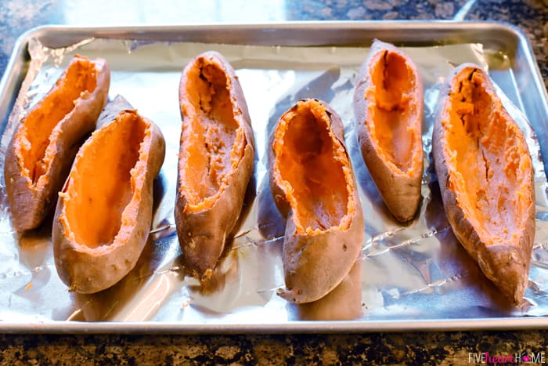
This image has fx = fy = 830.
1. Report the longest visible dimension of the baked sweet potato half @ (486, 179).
180mm
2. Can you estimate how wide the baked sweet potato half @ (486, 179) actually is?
68mm
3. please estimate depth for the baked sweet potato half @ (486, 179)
624mm
